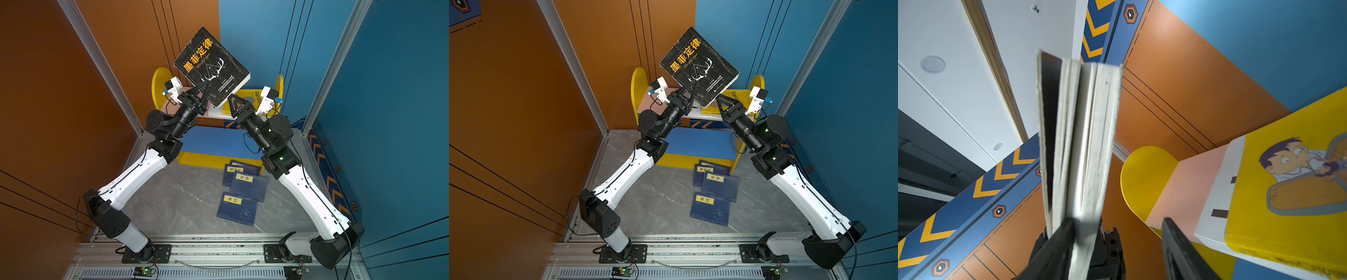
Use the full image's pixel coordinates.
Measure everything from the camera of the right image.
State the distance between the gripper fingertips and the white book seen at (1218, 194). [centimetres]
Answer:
19.3
